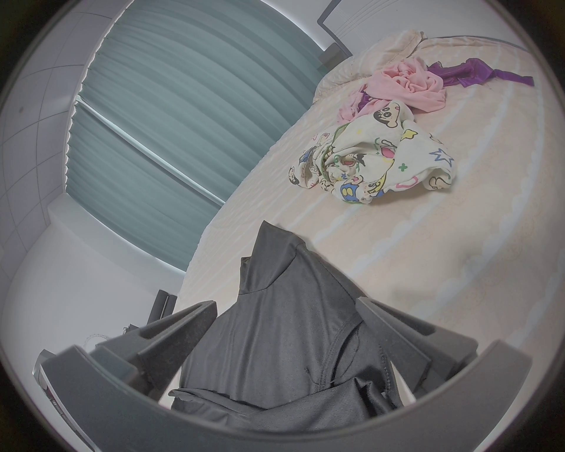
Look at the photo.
(1) Is it the case that pixel x=347, y=279 lies farther from the camera than pixel x=174, y=283?
Solution: No
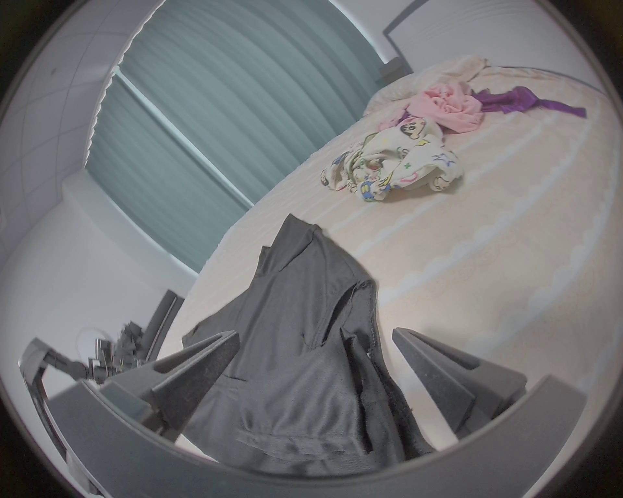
(2) Is it the case that pixel x=227, y=125 lies farther from the camera than pixel x=279, y=296?
Solution: Yes
